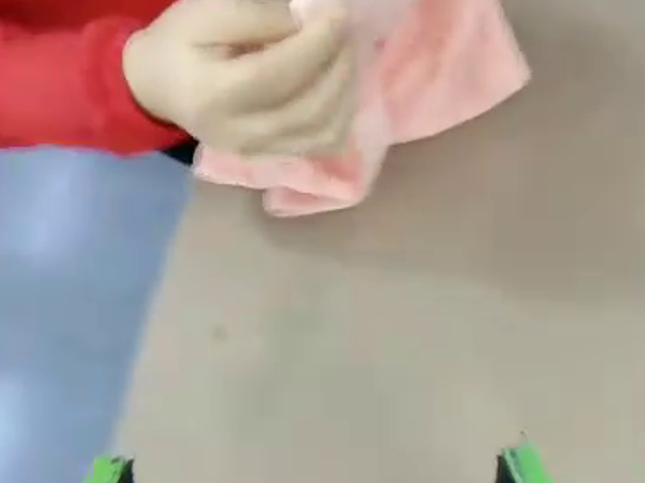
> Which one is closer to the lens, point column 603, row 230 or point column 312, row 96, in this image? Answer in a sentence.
Comparing point column 603, row 230 and point column 312, row 96, the smaller distance from the camera belongs to point column 312, row 96.
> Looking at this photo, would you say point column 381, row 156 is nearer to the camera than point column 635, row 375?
No
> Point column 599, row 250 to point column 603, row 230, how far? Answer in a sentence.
The segment joining point column 599, row 250 and point column 603, row 230 has a length of 0.8 inches.
